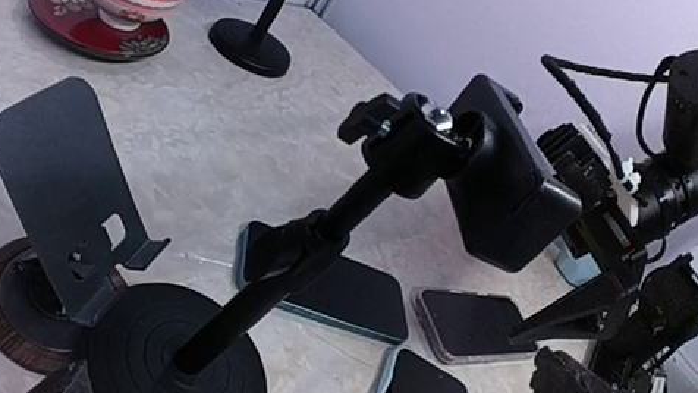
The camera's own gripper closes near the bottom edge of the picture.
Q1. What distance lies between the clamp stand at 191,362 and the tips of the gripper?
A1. 0.176 m

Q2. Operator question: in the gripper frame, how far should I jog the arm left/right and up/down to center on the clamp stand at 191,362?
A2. left by 0.061 m, then down by 0.126 m

